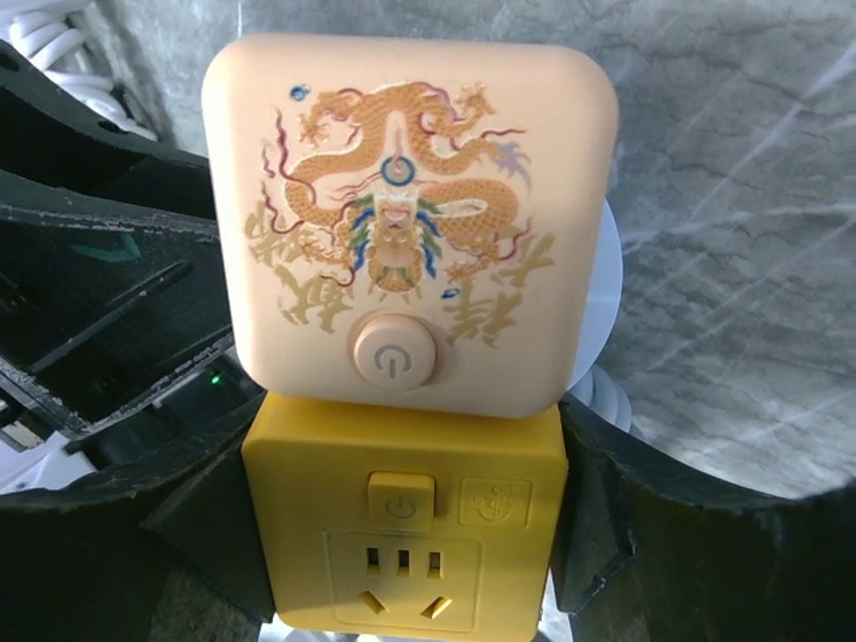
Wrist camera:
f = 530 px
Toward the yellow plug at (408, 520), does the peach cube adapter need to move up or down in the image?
Down.
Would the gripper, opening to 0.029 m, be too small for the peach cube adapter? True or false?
True.
